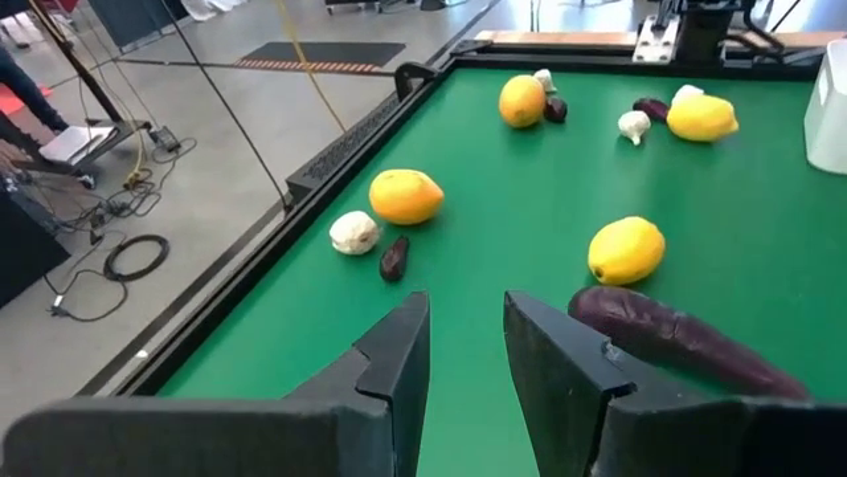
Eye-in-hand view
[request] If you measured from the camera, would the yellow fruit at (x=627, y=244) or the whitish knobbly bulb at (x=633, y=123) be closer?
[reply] the yellow fruit
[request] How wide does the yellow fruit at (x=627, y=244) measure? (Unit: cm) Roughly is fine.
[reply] about 6 centimeters
